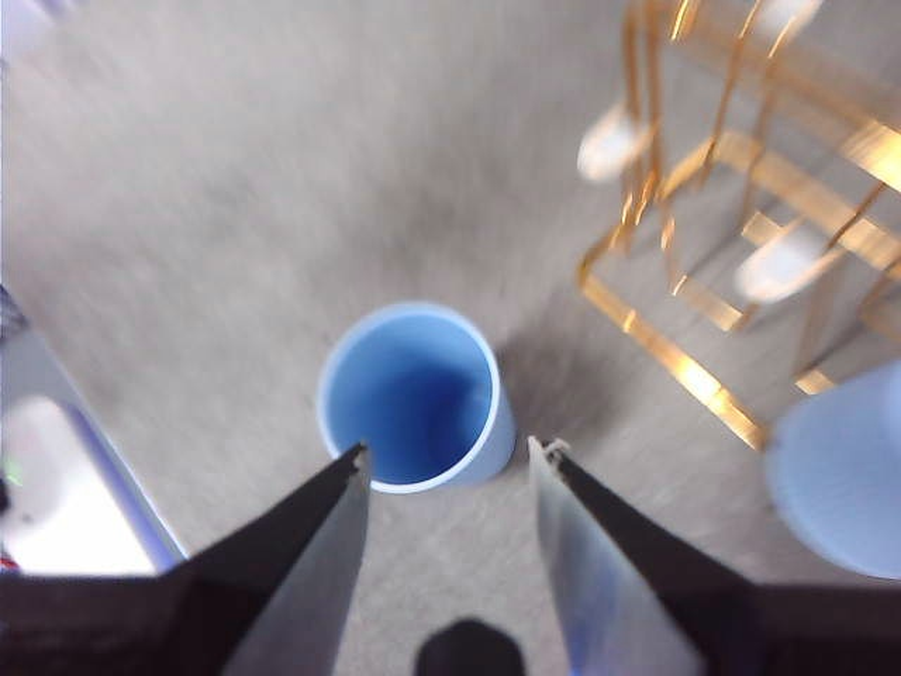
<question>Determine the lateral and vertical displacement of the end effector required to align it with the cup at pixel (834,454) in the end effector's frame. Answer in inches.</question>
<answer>right: 5.4 inches; down: 2.1 inches</answer>
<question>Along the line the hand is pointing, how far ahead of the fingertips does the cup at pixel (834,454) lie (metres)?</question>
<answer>0.087 metres</answer>
